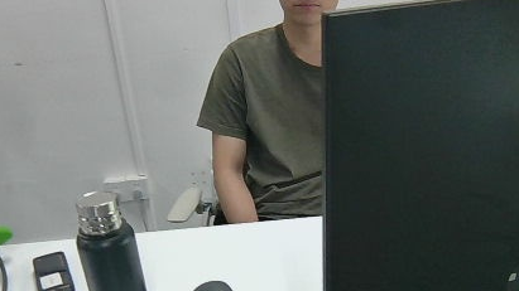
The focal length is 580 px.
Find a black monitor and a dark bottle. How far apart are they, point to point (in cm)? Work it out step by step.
Black monitor: pixel (490, 115), depth ≈ 43.2 cm
Dark bottle: pixel (106, 241), depth ≈ 69.4 cm
Difference across the image ≈ 37.5 cm
Depth difference = 69.4 - 43.2 = 26.2 cm
Straight-line distance = √(difference across the image² + depth difference²) = √(37.5² + 26.2²) = 45.7 cm
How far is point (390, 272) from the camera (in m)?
0.481
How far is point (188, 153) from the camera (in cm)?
231.2
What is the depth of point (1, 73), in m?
2.118
